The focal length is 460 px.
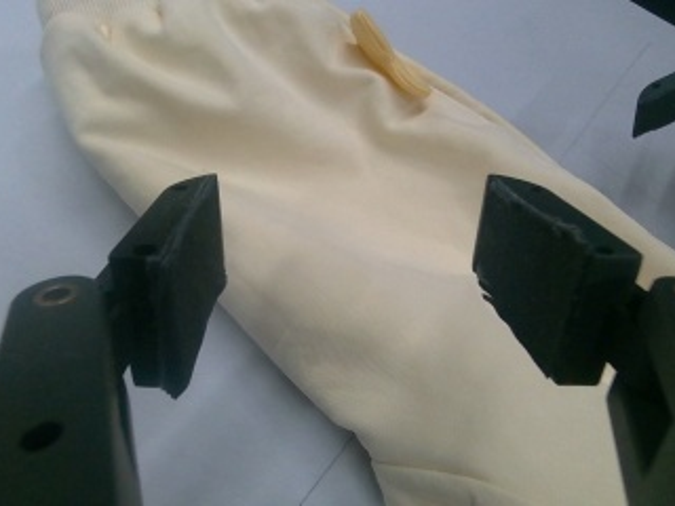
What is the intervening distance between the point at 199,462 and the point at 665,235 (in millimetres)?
267

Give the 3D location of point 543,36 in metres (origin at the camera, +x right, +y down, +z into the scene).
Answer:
(0.152, -0.160, 0.342)

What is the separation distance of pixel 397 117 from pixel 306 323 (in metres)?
0.102

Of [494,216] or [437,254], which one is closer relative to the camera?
[494,216]

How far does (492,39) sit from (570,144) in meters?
0.099

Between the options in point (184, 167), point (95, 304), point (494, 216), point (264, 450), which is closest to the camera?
point (95, 304)

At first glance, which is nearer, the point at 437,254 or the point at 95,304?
the point at 95,304

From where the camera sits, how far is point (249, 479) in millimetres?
141

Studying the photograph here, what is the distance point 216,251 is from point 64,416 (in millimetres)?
57

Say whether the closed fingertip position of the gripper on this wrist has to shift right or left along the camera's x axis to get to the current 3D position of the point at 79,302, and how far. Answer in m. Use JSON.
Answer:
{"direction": "left", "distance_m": 0.041}

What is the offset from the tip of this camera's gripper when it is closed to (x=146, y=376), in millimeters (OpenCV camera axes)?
(-35, 27, -27)

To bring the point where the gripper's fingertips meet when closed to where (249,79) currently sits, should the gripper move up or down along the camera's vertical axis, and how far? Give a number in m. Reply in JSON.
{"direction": "up", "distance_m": 0.064}

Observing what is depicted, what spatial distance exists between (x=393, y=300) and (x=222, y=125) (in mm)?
94

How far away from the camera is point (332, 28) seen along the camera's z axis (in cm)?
19.6

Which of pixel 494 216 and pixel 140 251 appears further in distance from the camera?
pixel 494 216

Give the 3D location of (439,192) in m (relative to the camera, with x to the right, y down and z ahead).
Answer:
(0.045, -0.026, 0.203)

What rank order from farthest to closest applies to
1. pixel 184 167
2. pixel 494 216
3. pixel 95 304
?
pixel 184 167 > pixel 494 216 > pixel 95 304

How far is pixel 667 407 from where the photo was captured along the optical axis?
0.067 m

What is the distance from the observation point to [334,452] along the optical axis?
0.152 m

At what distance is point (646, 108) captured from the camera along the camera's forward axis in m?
0.214

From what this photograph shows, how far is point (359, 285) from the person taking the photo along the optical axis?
16.1 centimetres

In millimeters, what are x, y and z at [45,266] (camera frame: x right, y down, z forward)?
(-104, 5, 159)

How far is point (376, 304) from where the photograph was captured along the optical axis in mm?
159

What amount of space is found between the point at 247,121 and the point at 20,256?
0.317ft

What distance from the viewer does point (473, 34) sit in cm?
31.9

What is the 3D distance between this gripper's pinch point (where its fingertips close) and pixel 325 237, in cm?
6.6

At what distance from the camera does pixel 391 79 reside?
0.662ft
